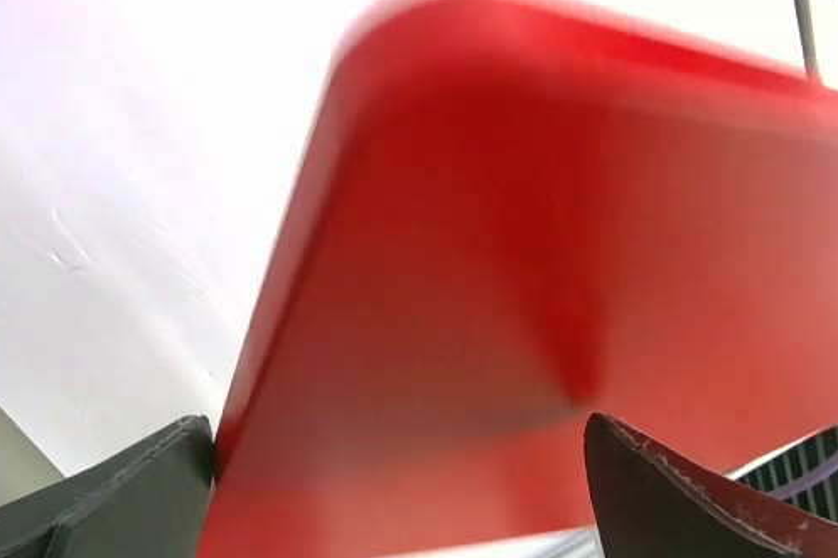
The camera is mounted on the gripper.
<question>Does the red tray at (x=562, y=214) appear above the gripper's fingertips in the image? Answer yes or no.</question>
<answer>yes</answer>
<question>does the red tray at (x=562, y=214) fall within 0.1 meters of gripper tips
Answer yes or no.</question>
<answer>yes</answer>
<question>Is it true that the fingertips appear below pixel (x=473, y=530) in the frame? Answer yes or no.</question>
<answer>no</answer>
